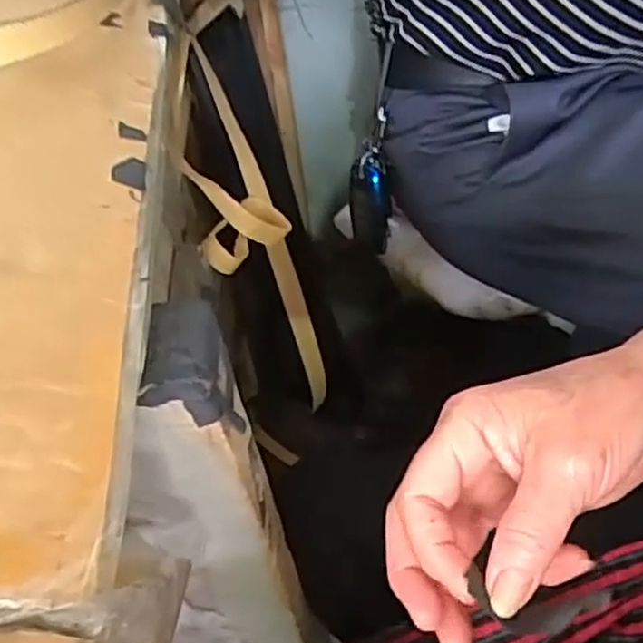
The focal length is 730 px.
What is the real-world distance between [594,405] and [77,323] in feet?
0.569

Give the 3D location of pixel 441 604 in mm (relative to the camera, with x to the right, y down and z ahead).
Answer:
(44, 102, 252)

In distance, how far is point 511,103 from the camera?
503mm

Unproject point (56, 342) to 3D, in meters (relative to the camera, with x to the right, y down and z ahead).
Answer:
(-0.080, 0.008, 0.239)

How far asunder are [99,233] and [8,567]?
117 millimetres

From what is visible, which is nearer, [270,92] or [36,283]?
[36,283]

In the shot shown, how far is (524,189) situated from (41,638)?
1.410 feet

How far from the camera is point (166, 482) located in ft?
0.992

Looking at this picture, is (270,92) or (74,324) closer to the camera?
(74,324)

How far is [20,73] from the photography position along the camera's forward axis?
0.319 meters

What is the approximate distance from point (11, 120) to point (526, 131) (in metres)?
0.339

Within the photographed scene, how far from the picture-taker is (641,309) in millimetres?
467

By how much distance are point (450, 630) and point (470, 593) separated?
1.19 inches

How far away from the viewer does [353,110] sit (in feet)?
3.169

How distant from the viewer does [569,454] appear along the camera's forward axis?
0.233m

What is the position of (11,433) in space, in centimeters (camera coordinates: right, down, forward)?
(-8.7, 3.3, 22.1)

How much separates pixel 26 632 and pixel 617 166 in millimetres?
449

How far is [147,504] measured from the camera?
1.040ft

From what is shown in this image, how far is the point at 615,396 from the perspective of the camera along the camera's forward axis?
0.245m

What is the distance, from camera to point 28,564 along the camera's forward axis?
0.677ft
